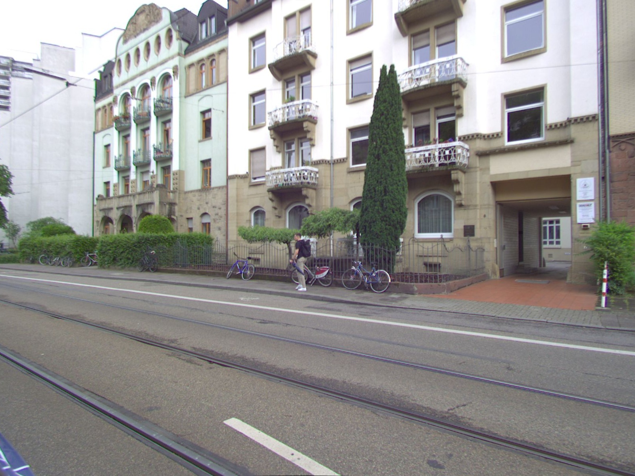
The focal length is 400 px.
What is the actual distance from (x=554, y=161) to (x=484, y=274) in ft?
15.5

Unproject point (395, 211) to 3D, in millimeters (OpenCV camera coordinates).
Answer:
(2502, -843, 12924)

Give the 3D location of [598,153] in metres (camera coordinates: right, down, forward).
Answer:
(9.72, -2.84, 14.11)

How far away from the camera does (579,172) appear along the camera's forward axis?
14.4 m

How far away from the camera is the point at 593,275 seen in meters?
14.1

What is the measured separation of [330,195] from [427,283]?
9946mm

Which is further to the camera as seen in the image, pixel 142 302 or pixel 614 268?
pixel 614 268

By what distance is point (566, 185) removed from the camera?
50.4ft

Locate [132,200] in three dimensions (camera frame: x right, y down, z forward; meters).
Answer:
(-14.01, -2.77, 29.41)

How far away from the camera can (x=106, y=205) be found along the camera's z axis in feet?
105

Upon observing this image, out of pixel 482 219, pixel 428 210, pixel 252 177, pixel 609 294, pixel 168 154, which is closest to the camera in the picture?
pixel 609 294

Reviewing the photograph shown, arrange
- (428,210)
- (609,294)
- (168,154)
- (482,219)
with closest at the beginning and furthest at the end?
(609,294), (482,219), (428,210), (168,154)

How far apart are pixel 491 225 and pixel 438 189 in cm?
265

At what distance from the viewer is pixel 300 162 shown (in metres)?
22.3

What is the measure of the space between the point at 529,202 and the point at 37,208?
187 feet

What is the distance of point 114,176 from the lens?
34.5 meters

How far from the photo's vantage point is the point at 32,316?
8112 mm

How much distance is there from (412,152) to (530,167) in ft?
14.5

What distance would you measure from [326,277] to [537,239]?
1907 centimetres

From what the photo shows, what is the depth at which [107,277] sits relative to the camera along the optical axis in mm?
18752

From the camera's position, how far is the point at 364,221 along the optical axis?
44.3 feet

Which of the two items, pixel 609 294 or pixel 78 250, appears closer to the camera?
pixel 609 294

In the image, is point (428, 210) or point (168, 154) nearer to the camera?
point (428, 210)
